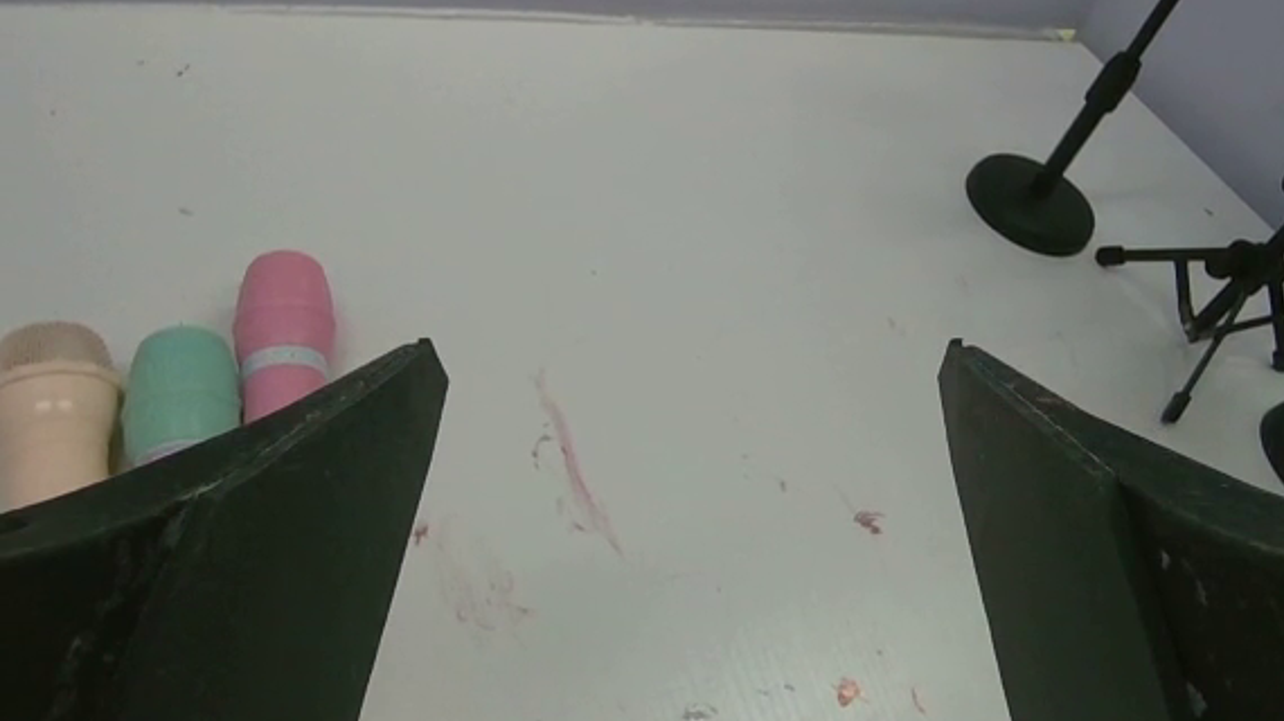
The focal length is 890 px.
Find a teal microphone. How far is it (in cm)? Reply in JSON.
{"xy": [183, 399], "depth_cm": 36.6}
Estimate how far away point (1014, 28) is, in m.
0.975
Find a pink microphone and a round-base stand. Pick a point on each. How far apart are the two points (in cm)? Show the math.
Pink microphone: at (282, 309), depth ≈ 41.2 cm
Round-base stand: at (1053, 224), depth ≈ 69.6 cm
Difference across the image ≈ 47.0 cm
Depth difference = 69.6 - 41.2 = 28.4 cm
Straight-line distance = sqrt(difference across the image^2 + depth difference^2) = sqrt(47.0^2 + 28.4^2) = 54.9 cm
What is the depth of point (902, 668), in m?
0.419
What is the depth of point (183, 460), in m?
0.095
